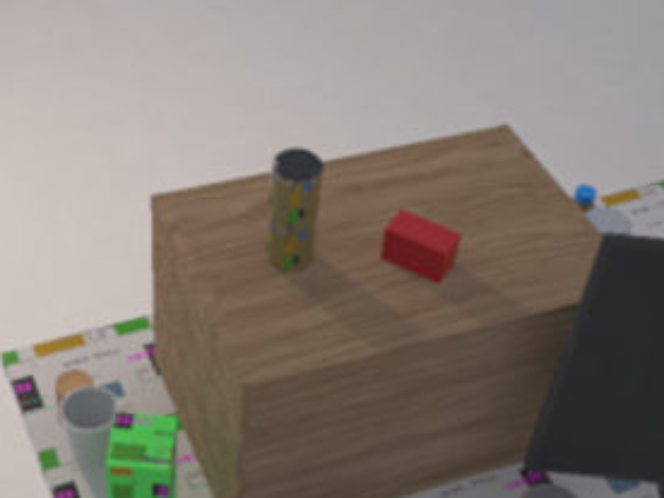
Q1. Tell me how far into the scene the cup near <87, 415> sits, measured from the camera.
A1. The camera is 142 cm from the cup near <87, 415>.

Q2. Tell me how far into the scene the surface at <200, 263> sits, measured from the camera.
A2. The camera is 129 cm from the surface at <200, 263>.

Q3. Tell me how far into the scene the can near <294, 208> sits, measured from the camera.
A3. The camera is 123 cm from the can near <294, 208>.

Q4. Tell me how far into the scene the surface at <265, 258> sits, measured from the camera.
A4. The camera is 131 cm from the surface at <265, 258>.

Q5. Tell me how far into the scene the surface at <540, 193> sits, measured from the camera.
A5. The camera is 144 cm from the surface at <540, 193>.

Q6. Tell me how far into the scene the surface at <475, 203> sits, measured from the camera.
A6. The camera is 141 cm from the surface at <475, 203>.

